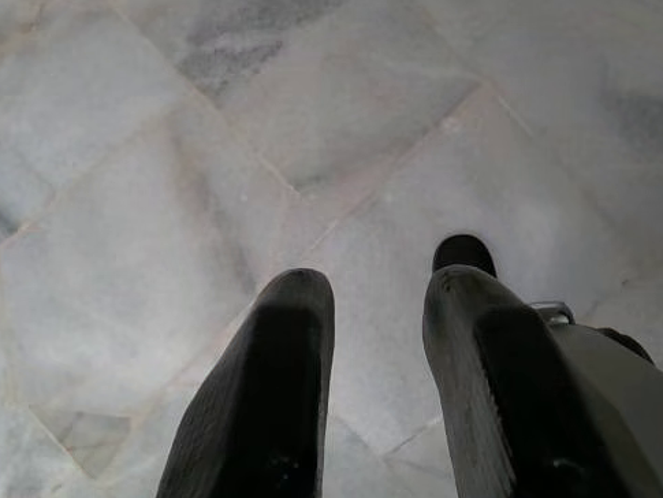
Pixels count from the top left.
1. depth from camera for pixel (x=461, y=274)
about 93 millimetres
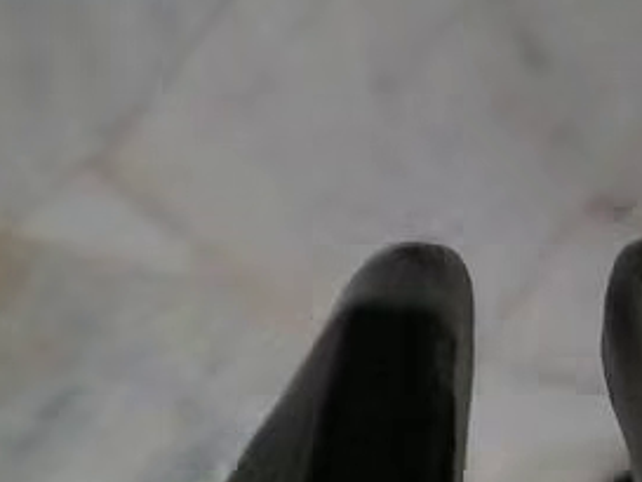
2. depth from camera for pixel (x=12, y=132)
about 827 millimetres
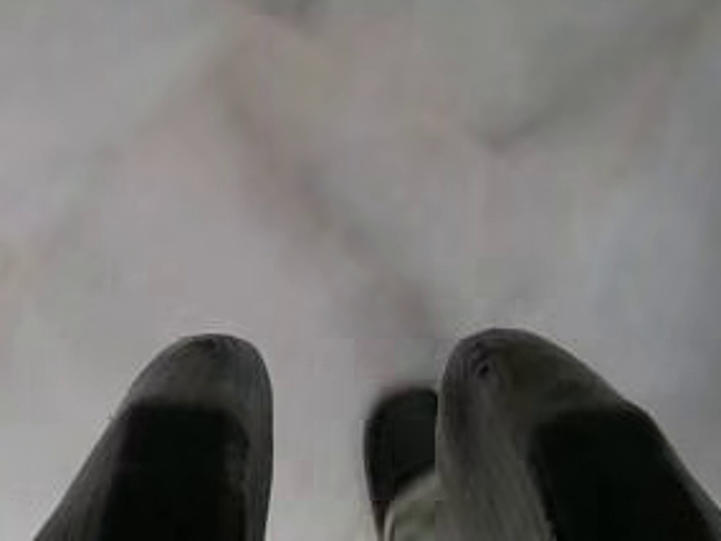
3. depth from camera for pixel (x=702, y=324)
about 638 millimetres
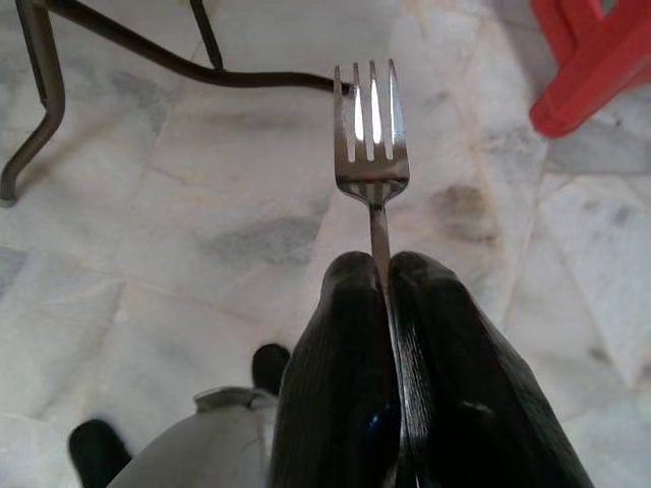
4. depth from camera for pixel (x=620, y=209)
about 654 millimetres
